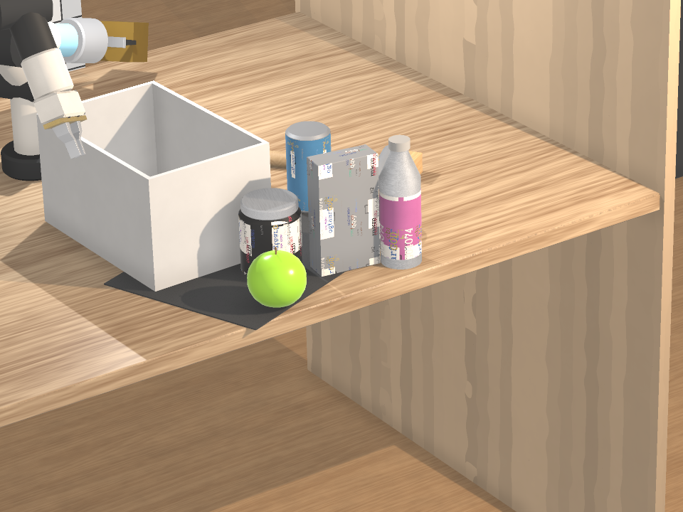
estimated depth of the block at [129, 34] ... 435 cm
the box at [343, 210] depth estimate ... 377 cm
the bottle at [400, 208] width estimate ... 6 cm
longest side of the bottle at [400, 208] ... 19 cm
estimated depth of the jar at [269, 225] ... 375 cm
